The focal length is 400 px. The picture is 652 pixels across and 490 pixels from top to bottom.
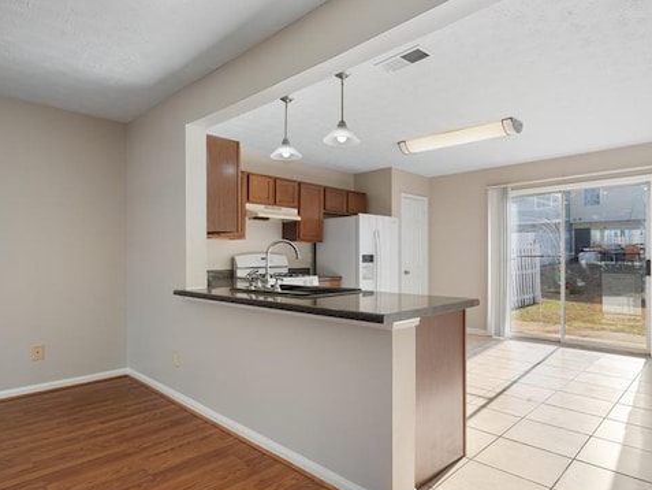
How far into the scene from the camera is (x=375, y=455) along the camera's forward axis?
1.81 meters

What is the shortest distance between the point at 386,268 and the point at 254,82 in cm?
348

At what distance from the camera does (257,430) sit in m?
2.43

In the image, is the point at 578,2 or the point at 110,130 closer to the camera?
the point at 578,2

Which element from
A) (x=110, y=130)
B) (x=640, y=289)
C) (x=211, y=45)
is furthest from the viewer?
(x=640, y=289)

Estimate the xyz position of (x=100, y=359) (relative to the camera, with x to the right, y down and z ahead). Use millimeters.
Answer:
(-2091, 1058, 3726)

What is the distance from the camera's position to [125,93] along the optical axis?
317 cm

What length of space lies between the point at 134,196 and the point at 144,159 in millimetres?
374

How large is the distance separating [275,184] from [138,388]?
8.19ft

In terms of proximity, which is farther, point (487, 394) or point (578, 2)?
point (487, 394)

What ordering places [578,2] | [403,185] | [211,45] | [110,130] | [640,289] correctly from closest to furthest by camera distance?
[578,2] < [211,45] < [110,130] < [640,289] < [403,185]

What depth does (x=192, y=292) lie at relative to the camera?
9.28ft

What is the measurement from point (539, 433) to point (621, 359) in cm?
260

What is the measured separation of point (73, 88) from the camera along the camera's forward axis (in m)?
3.08

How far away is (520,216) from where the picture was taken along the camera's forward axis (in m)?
5.64

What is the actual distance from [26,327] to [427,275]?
5.09 meters

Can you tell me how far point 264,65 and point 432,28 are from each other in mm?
1051

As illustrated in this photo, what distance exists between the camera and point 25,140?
336cm

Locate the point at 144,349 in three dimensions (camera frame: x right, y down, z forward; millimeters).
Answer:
(-1642, 944, 3629)

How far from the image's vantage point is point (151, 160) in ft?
11.5

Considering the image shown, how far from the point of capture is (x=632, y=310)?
475 cm

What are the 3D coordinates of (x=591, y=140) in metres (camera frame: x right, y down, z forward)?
(2.89, -1.14, 4.40)

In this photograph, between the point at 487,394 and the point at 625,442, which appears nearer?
the point at 625,442
